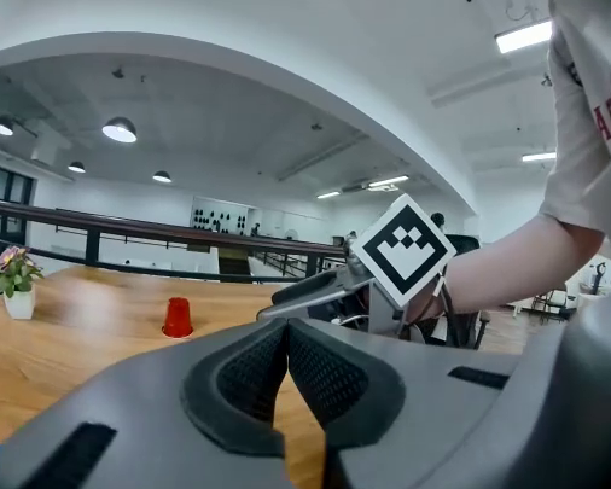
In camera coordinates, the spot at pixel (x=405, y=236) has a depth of 13.6 centimeters.
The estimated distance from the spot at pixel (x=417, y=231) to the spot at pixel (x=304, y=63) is 154.2 centimeters.
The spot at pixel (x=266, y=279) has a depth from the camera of 107.1 centimeters.
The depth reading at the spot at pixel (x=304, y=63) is 96.7 centimeters.
